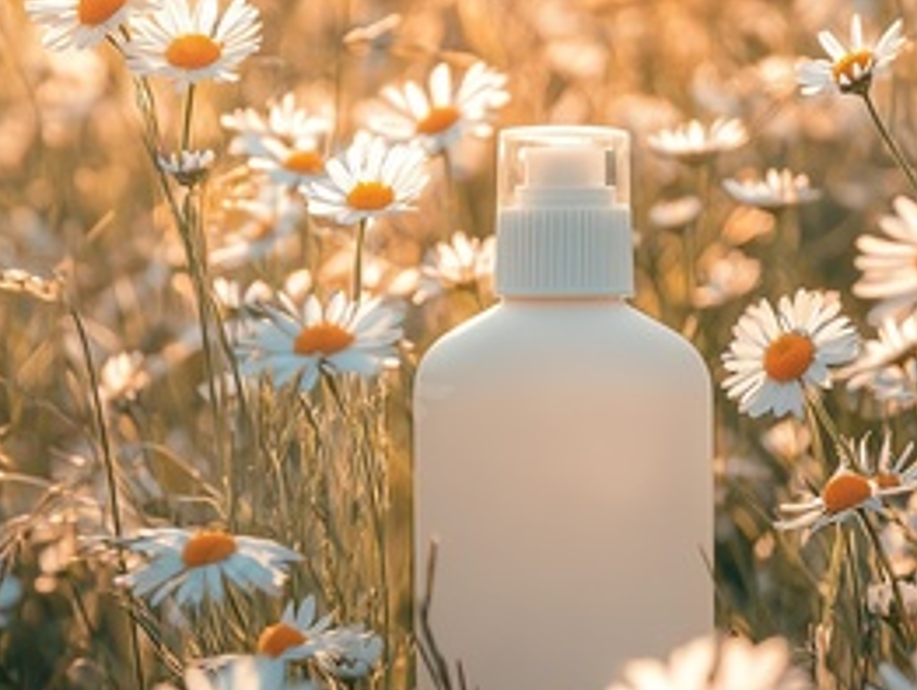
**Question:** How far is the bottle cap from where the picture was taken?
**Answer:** Its depth is about 835 millimetres.

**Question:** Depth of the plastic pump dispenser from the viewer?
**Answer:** I'd estimate 815 millimetres.

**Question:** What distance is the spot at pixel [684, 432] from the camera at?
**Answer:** Its depth is about 828 millimetres.

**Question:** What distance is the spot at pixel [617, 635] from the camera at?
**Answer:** I'd estimate 819 millimetres.

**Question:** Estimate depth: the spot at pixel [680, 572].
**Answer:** It's roughly 829 millimetres from the lens.

